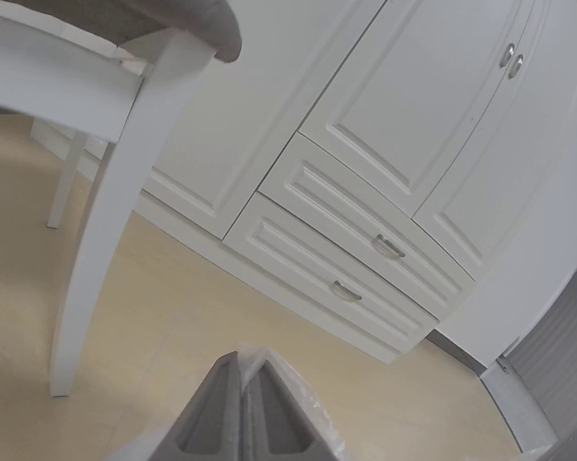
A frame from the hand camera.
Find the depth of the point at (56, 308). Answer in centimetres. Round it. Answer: 28
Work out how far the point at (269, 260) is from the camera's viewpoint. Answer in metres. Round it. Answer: 0.71
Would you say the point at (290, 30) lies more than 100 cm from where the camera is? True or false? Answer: False
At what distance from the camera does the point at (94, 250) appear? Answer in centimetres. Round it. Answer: 13
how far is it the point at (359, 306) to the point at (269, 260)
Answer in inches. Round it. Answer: 13
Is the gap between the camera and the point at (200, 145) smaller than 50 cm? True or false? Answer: False
